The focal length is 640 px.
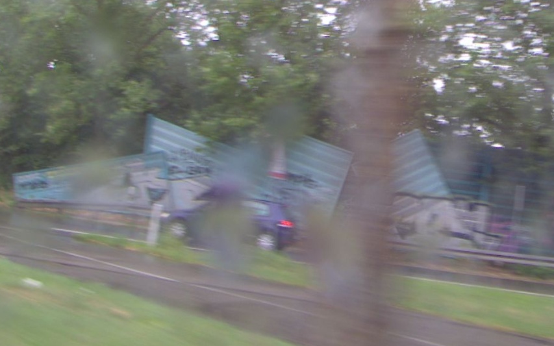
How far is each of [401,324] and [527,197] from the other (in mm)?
14839

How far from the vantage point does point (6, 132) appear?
101 feet

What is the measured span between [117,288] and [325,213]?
46.8 feet

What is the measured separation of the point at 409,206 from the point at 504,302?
1057cm

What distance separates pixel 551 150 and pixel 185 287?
44.0ft

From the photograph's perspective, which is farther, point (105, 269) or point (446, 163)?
point (446, 163)

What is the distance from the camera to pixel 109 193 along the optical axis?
2493 cm

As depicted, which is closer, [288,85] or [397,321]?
[397,321]

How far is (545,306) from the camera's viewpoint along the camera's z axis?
12172mm

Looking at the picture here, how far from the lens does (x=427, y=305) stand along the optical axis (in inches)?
399

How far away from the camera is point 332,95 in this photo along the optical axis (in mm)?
24506

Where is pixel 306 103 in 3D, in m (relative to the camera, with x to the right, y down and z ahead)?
(1.22, -2.61, 25.57)

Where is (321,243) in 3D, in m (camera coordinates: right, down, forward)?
(1.66, 2.44, 23.16)

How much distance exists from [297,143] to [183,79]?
725cm

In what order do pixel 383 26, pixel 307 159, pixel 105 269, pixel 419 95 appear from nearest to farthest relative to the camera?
pixel 383 26
pixel 105 269
pixel 307 159
pixel 419 95

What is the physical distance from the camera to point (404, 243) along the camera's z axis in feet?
68.9

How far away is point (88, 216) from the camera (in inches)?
970

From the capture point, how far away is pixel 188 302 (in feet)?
29.0

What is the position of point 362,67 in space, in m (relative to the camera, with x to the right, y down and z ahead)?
(0.50, -0.59, 3.75)

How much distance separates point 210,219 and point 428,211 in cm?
794

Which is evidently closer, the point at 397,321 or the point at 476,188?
the point at 397,321

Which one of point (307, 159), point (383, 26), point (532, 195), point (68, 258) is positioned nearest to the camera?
point (383, 26)

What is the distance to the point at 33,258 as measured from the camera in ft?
37.9
